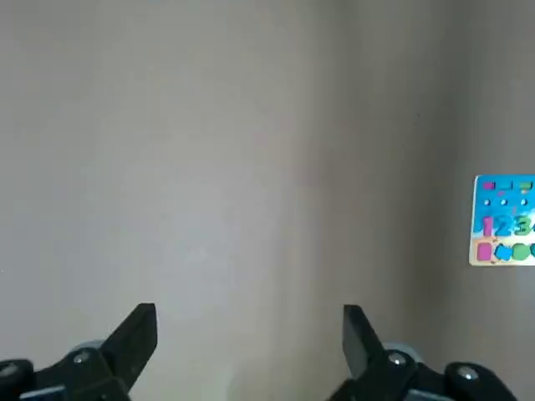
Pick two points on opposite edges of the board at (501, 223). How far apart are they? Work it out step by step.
True size ~ 17.8 cm
Edge pixels: (501, 175), (501, 265)
Apparent size = 265 - 175 = 90 px
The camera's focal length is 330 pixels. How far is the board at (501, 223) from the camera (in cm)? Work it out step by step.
Depth = focal length * true size / apparent size = 330 * 17.8 / 90 = 65.3 cm
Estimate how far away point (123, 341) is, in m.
0.11
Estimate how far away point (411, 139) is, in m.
0.61
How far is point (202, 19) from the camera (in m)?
0.58
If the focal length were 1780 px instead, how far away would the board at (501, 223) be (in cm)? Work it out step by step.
Depth = focal length * true size / apparent size = 1780 * 17.8 / 90 = 352.0 cm
